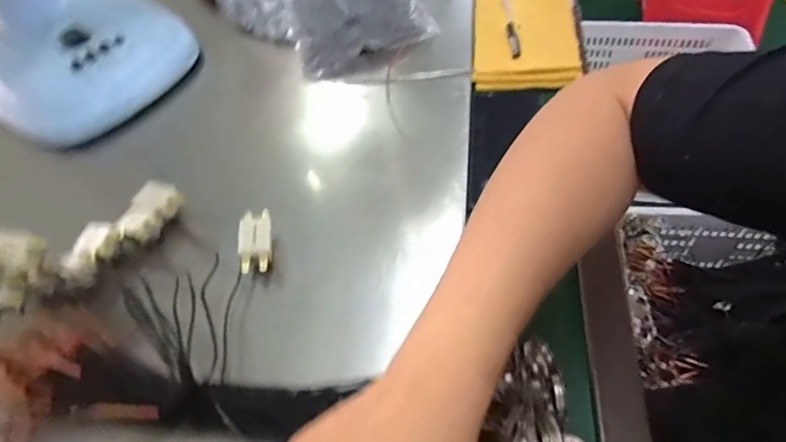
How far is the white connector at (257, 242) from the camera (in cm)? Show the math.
Endpoints: (264, 208), (265, 274)
Actual span ≈ 5.8 cm
Apparent span = √((265 − 264)² + (274 − 208)²) = 66 px
Focal length ≈ 510 px
Depth = focal length × actual span / apparent span = 510 × 5.8 / 66 = 44.8 cm
